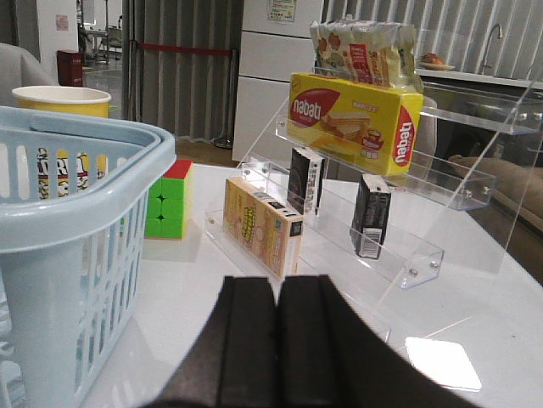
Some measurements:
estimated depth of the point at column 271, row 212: 49.7cm
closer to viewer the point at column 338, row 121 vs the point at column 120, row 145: The point at column 120, row 145
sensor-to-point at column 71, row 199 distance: 21.4cm
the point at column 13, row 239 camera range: 19.4cm
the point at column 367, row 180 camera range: 42.2cm
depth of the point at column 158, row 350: 38.3cm
